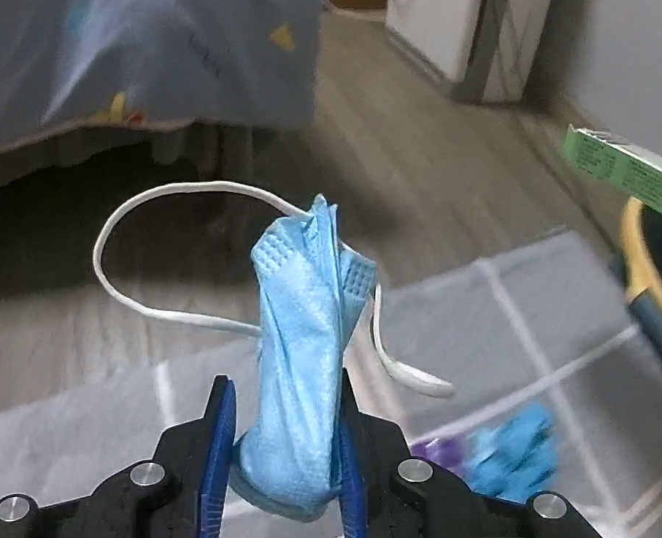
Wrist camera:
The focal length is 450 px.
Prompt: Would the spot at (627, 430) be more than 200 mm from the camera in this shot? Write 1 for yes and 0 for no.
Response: 1

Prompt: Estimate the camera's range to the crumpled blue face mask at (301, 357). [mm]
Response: 108 mm

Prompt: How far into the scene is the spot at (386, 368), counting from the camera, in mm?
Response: 283 mm

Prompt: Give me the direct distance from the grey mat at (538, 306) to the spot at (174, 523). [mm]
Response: 320 mm

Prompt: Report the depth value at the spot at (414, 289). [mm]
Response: 323 mm

